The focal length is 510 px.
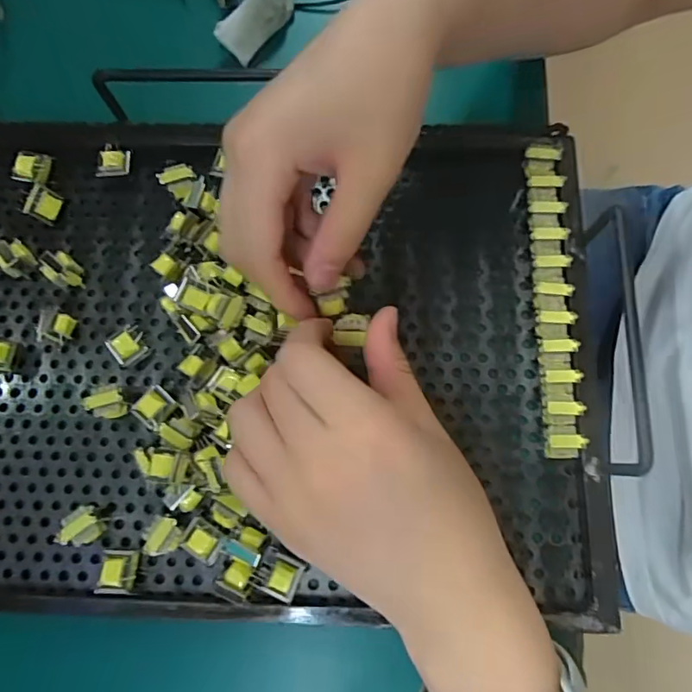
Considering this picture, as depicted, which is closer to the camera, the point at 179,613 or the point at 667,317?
the point at 179,613

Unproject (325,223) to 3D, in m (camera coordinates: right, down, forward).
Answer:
(-0.009, -0.052, 0.218)

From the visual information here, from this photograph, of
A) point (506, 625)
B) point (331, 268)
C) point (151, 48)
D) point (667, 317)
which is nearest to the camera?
point (506, 625)

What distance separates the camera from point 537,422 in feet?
0.92

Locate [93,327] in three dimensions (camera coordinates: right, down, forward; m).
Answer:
(-0.148, -0.011, 0.299)

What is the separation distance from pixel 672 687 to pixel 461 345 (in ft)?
1.62

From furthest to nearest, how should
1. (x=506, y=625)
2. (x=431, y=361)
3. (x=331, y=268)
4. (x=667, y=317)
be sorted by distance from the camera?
1. (x=667, y=317)
2. (x=431, y=361)
3. (x=331, y=268)
4. (x=506, y=625)

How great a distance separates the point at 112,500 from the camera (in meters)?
0.27

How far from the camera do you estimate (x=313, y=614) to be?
249mm

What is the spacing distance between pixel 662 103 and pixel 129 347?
2.961ft

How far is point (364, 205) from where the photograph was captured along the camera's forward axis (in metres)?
0.21

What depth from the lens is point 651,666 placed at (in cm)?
53.5

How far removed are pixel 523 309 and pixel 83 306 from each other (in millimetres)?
259

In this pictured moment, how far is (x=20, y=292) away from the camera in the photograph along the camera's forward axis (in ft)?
1.00

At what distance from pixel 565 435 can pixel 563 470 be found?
24 millimetres

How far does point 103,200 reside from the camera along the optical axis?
0.32 meters

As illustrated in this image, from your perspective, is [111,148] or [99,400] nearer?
[99,400]

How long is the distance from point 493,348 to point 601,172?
0.79 meters

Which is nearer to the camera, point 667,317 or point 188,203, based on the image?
point 188,203

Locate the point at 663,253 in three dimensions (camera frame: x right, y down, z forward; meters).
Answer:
(0.267, -0.078, 0.428)

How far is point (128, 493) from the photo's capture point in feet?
0.91

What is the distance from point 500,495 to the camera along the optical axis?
0.893 feet

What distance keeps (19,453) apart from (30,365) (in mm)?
50
